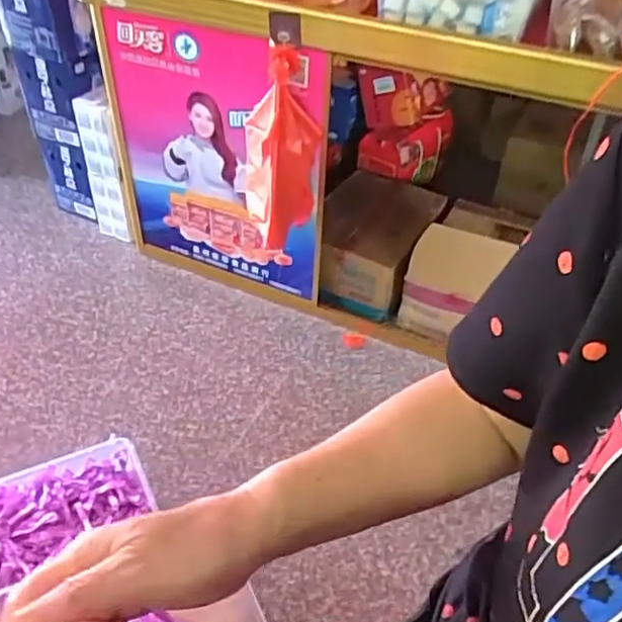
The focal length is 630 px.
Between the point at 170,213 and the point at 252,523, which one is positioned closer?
the point at 252,523

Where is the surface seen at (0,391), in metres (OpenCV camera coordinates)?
(-0.733, 0.191, 1.444)

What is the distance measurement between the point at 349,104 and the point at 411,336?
2.618 feet

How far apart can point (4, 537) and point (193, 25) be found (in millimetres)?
1059

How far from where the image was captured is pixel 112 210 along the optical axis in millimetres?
1928

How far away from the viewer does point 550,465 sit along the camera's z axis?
324 millimetres

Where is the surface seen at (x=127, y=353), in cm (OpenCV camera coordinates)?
(-46.2, 10.8, 155.6)

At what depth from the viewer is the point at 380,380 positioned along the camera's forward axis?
1502 mm

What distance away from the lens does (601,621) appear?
24.4 cm

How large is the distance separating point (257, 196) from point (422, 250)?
0.41 m

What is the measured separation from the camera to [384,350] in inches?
62.30

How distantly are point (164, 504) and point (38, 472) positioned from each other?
0.25 m

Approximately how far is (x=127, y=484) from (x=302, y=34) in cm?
91.3

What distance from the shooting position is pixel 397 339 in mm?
1604

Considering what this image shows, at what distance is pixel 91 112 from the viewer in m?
1.76

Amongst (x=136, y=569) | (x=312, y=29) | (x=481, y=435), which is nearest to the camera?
(x=136, y=569)

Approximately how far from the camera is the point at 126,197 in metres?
1.84

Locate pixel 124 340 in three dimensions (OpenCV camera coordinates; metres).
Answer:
(-0.481, 0.076, 1.597)

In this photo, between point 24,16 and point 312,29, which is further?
point 24,16

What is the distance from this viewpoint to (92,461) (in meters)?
1.13

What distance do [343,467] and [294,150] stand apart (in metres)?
1.01

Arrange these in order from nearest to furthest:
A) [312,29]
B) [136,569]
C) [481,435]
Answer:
[136,569] < [481,435] < [312,29]
